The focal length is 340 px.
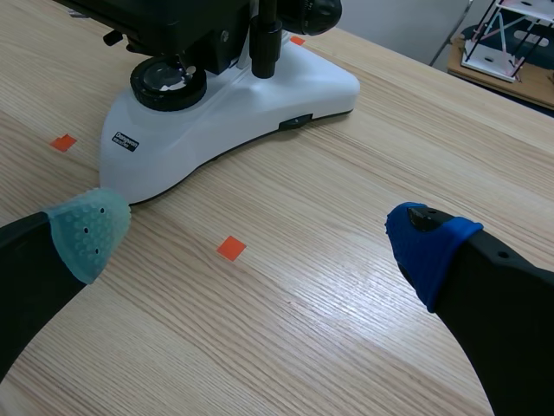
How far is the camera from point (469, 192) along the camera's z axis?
372 mm

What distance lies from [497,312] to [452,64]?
1.233 meters

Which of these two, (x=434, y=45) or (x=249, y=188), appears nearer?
(x=249, y=188)

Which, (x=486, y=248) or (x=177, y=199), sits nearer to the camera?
(x=486, y=248)

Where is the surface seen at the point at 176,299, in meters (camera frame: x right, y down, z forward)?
(-0.086, 0.076, 0.274)

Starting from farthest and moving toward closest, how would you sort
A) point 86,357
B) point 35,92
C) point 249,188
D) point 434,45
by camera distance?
point 434,45, point 35,92, point 249,188, point 86,357

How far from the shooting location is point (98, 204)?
9.9 centimetres

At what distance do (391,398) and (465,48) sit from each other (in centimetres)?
123.3

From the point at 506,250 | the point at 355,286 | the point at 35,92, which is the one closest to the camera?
the point at 506,250

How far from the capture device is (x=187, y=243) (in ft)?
0.987

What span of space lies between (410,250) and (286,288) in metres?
0.198

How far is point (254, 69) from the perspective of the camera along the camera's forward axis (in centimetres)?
30.2

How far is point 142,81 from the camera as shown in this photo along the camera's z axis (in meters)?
0.281

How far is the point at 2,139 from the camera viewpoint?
0.339 metres

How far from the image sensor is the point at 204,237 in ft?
1.004

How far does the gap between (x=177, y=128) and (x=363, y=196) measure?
0.632 ft

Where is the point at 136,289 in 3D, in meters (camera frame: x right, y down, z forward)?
(-0.119, 0.068, 0.275)

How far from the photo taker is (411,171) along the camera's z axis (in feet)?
1.246

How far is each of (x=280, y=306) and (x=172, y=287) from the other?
91mm

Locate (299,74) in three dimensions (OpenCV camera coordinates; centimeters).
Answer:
(1.8, -14.2, 36.7)

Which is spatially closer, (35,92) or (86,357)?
(86,357)

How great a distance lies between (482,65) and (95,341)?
4.211 feet

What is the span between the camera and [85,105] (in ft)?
1.231
